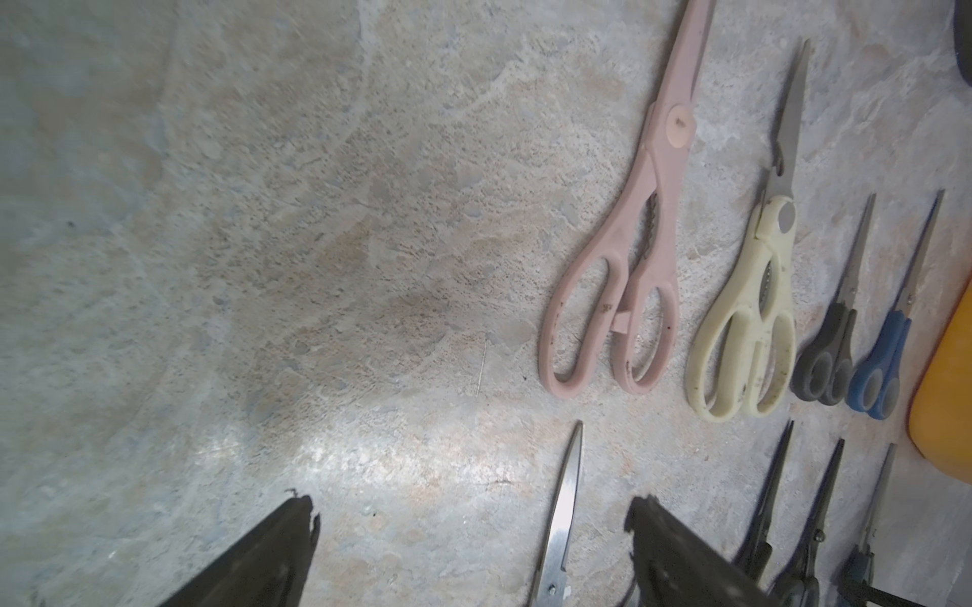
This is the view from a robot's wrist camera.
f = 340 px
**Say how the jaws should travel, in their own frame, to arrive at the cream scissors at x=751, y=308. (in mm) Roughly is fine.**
150 millimetres right, then 9 millimetres up, then 104 millimetres forward

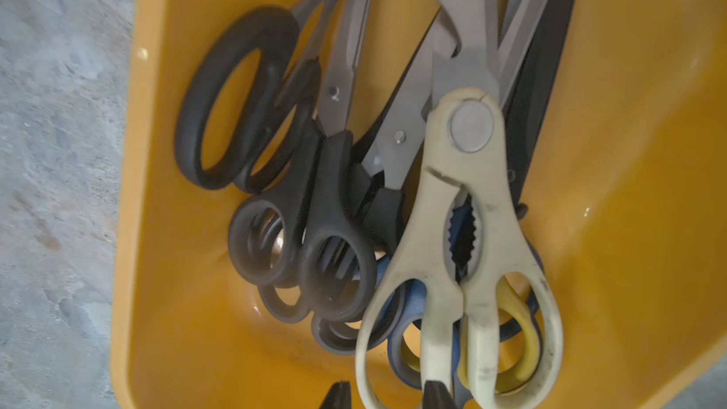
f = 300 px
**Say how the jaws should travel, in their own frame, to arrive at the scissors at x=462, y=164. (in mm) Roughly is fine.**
21 millimetres right, then 62 millimetres up, then 23 millimetres forward

